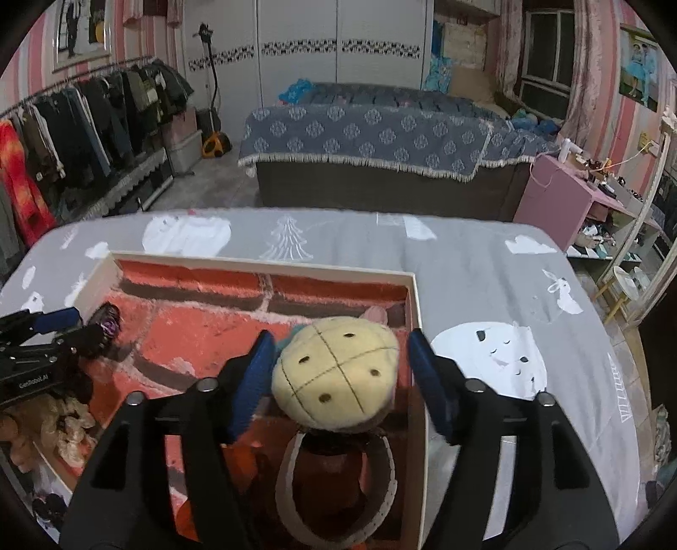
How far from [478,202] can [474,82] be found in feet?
7.397

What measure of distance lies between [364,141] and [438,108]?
4.479 feet

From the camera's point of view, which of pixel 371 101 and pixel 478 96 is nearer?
pixel 371 101

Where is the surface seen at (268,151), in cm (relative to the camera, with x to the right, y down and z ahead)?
(-34.9, -59.0, 118.8)

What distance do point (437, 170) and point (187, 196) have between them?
191.7 cm

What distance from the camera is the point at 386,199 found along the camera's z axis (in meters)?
1.379

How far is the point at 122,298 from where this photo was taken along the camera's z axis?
0.695 ft

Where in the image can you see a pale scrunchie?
(72, 425)

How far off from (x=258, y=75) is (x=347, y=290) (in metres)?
3.322

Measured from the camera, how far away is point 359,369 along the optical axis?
0.098m

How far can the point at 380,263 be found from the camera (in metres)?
0.246

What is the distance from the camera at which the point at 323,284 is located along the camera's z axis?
0.684 ft

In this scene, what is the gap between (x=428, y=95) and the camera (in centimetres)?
228.4

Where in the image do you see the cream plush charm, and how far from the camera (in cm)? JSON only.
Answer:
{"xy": [337, 375], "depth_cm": 9.8}

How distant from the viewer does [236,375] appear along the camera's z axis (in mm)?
81

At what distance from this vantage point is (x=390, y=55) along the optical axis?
2218 mm

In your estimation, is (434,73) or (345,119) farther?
(434,73)

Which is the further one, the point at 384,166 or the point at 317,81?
the point at 317,81

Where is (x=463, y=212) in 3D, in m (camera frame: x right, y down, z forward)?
(0.755, -0.343, 1.422)
